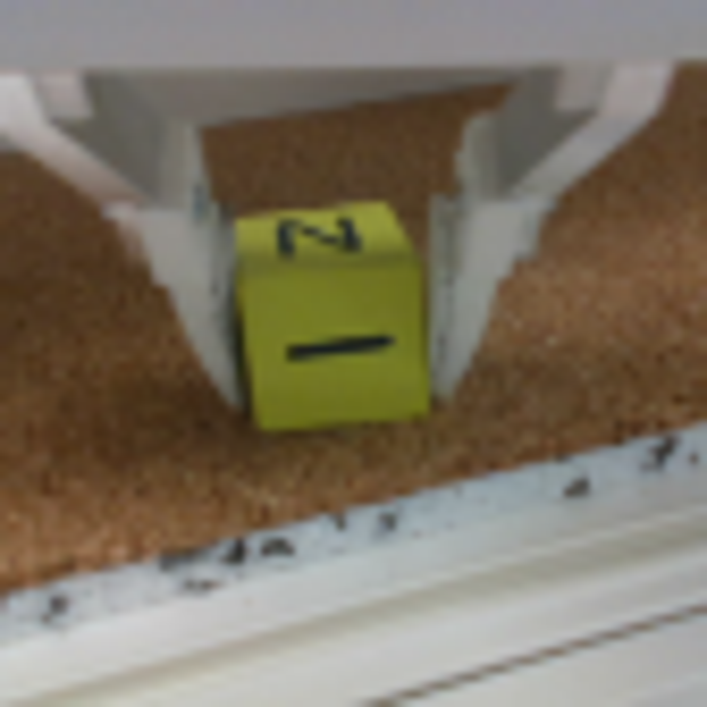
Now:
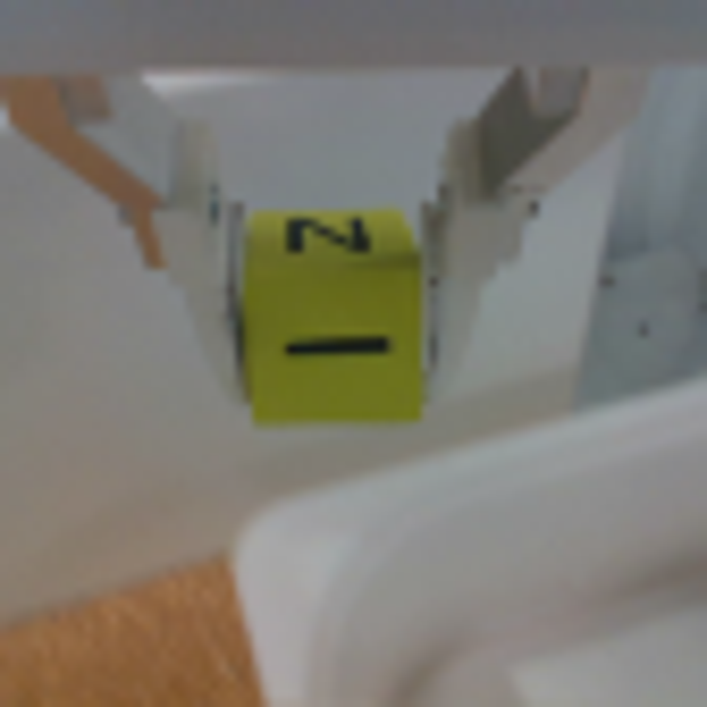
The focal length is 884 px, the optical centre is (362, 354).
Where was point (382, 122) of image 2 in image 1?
out of view
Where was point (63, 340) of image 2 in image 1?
out of view
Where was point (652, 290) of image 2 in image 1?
out of view
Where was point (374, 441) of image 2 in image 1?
out of view
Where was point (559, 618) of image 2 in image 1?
out of view
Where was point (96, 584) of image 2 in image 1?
out of view
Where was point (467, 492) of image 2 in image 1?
out of view
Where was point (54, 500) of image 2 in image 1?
out of view
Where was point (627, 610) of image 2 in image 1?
out of view
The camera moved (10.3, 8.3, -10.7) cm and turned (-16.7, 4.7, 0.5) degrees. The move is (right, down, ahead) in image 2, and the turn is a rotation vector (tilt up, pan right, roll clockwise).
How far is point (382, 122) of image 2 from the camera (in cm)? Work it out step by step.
Same point in image 1: out of view, so can't triangulate
Estimated depth: about 29.2 cm
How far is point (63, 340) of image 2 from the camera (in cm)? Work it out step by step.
Same point in image 1: out of view, so can't triangulate
Estimated depth: about 29.9 cm
